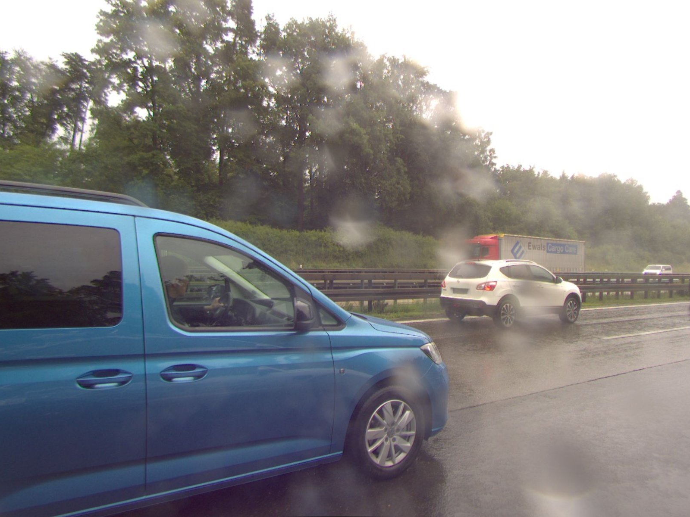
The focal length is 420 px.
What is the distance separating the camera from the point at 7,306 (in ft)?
5.94

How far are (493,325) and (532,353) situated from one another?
1712mm

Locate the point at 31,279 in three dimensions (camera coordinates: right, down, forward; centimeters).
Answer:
(-142, 9, 190)

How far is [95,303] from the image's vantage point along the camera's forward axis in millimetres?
2015

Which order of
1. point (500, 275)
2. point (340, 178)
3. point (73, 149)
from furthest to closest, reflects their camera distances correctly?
point (340, 178), point (73, 149), point (500, 275)

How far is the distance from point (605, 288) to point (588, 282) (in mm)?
2500

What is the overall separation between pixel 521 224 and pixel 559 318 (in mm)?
69834

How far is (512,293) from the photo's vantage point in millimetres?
10246

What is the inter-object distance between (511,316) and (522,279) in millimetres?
1066

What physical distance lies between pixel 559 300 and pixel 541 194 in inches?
2925

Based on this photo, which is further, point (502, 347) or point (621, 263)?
point (621, 263)

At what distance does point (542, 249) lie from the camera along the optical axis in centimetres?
4173

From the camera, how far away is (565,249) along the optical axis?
1725 inches

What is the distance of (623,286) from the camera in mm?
19427

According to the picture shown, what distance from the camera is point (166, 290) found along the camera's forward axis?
2198 millimetres

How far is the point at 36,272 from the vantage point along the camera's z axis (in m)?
1.93

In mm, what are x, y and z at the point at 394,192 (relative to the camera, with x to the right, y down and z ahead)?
(5739, -7325, 49041)

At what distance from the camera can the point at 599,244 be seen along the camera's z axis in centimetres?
7782

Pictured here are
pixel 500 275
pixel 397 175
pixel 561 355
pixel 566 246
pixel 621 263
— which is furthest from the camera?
pixel 621 263

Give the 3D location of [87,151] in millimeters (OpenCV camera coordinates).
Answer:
(-22062, -8831, 36101)

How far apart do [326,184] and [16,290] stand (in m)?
57.3

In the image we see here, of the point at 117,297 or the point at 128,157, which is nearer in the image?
the point at 117,297

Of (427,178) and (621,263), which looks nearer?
(427,178)
